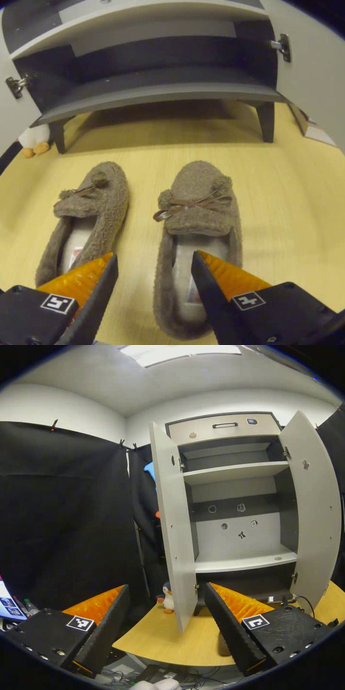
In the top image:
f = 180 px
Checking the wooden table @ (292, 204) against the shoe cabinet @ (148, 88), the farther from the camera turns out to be the shoe cabinet.
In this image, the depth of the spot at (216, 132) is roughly 0.373 m.
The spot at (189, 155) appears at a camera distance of 0.327 m.
